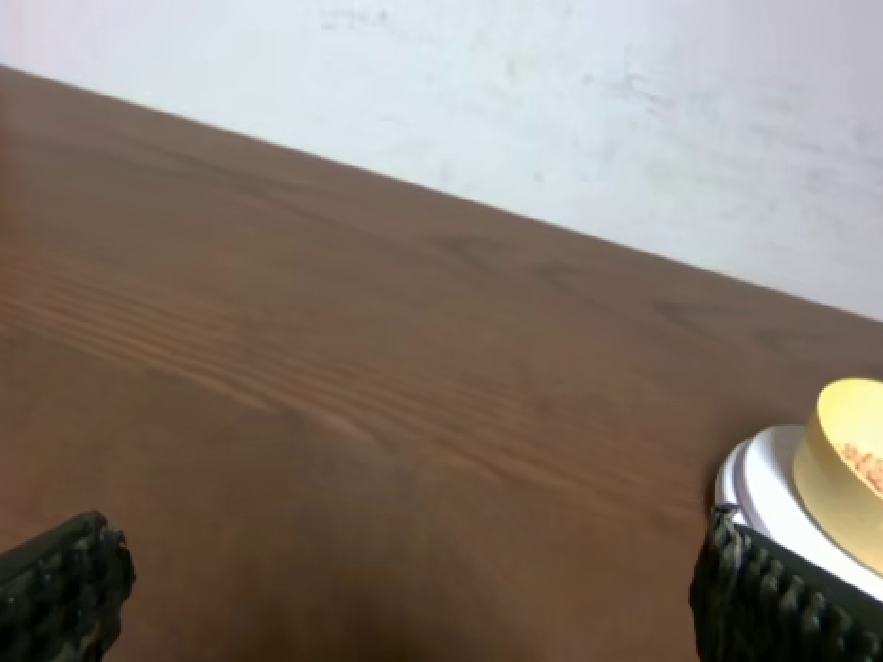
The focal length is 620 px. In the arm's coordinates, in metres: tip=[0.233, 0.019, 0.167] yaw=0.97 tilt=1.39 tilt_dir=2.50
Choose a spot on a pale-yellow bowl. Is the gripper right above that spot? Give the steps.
Pale-yellow bowl: at (876, 417)
Going straight down, the gripper lands: below the image
Offset right in the image: about 0.296 m
Offset up in the image: about 0.202 m
Image right, in the arm's axes = (cos(yaw), sin(yaw)) = (cos(0.97), sin(0.97)) = (0.565, 0.825)
Image up, in the arm's axes = (-sin(yaw), cos(yaw)) = (-0.825, 0.565)
Move = offset right * image right + offset up * image up = 0.296 * (0.565, 0.825) + 0.202 * (-0.825, 0.565) = (0.001, 0.358) m
New position = tip + move = (0.233, 0.019) + (0.001, 0.358) = (0.234, 0.377) m
Distance to move = sqrt(0.001^2 + 0.358^2) = 0.358 m
Lined up (within 0.02 m)? 0.358 >= 0.02, so no
